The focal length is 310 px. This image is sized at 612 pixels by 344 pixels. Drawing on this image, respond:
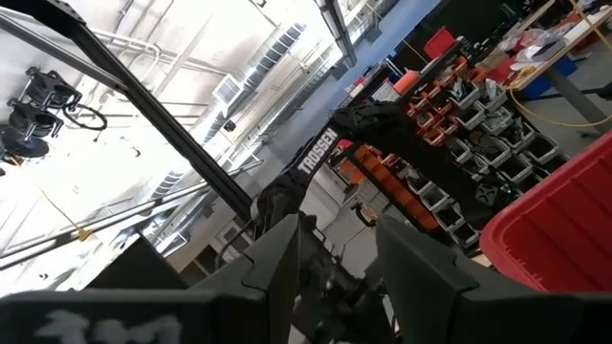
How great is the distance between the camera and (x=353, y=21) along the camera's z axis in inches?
180.88

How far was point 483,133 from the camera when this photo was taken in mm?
1971

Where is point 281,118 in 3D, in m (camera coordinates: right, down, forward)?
(-0.435, -0.954, 5.319)

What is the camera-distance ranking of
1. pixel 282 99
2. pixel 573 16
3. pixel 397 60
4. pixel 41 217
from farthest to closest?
pixel 282 99 → pixel 397 60 → pixel 41 217 → pixel 573 16

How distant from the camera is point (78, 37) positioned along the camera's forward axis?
2.103ft

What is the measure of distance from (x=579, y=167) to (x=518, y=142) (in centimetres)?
186.1

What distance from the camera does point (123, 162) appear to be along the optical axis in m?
3.751

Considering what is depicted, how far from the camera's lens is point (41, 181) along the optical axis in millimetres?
2957

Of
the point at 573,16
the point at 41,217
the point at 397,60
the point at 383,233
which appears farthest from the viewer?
the point at 397,60

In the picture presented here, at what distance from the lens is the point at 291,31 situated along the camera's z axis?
3847 mm

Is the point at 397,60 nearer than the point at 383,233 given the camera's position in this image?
No

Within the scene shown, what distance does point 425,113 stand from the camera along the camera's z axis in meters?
2.061

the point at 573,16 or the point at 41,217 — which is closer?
the point at 573,16

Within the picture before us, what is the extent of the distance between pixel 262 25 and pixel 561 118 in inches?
127.35

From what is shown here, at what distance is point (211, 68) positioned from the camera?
3.687 metres

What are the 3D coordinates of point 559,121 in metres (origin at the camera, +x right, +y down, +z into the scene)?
(2.171, -0.445, 2.635)

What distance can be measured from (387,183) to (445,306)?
248.3cm

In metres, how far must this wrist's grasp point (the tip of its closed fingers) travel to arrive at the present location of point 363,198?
2.615

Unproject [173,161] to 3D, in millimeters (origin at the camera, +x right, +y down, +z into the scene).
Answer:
(-1882, -179, 4360)

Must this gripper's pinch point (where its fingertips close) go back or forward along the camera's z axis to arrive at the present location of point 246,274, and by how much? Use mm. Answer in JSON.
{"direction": "back", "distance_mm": 46}

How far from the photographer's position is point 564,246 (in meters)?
0.356

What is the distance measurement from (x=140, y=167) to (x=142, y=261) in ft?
8.426

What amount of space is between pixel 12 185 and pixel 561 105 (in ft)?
16.632

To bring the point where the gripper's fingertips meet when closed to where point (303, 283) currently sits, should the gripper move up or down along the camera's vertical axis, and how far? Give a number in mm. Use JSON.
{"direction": "down", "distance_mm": 117}

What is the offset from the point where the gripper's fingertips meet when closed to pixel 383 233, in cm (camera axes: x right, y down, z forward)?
(1.3, 0.0, -1.3)

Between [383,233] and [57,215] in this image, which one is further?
[57,215]

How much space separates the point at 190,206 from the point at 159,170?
36.92 inches
